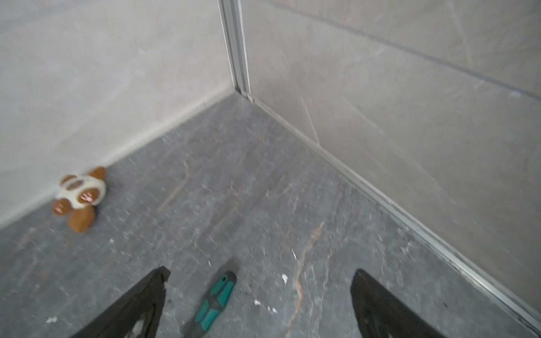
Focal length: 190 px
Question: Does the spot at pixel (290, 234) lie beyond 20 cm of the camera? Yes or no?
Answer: Yes.

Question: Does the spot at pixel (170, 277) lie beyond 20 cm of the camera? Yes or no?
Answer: Yes.

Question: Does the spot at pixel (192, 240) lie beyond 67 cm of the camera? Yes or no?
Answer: No.

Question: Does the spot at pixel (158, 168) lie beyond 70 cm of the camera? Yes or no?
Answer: No.

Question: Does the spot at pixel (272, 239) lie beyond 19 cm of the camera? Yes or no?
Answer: Yes.

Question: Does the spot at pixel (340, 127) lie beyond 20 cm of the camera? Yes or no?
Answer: Yes.

